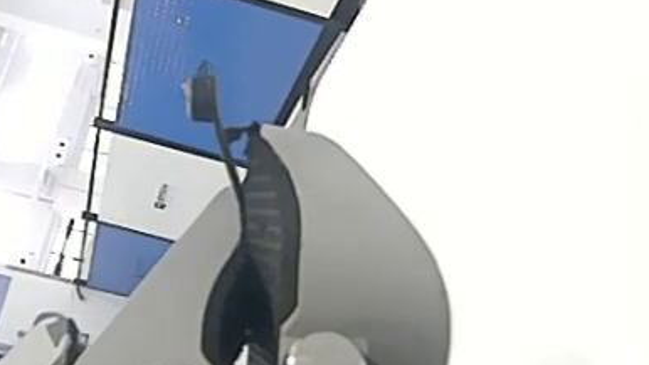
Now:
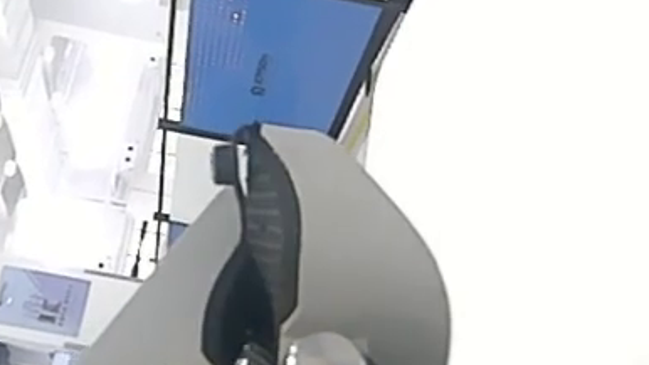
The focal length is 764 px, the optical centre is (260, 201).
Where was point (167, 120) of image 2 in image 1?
[102, 118]
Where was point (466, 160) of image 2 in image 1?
[397, 181]
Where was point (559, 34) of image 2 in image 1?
[492, 66]
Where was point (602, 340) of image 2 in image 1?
[516, 361]
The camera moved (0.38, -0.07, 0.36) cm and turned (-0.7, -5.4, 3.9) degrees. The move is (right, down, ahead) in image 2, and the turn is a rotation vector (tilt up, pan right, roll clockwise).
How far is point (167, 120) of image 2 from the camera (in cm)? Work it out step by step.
In image 1: (102, 118)
Lens distortion: small
Without the rotation = (102, 118) rotated by (0.7, 5.4, -3.9) degrees = (170, 118)
Shift in x = 170 - 167 = 3 px, too small to triangulate
Depth by eye ≈ 426.1 cm
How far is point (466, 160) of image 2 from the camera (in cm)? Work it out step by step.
In image 1: (397, 181)
Lens distortion: small
Without the rotation = (397, 181) rotated by (0.7, 5.4, -3.9) degrees = (471, 159)
Shift in x = 471 - 466 = 5 px, too small to triangulate
Depth by eye ≈ 44.1 cm
